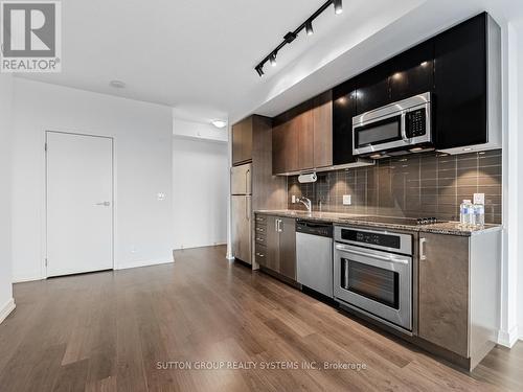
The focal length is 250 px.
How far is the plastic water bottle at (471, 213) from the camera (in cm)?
197.1
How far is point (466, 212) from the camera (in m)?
2.018
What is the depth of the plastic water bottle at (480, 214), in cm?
196.9
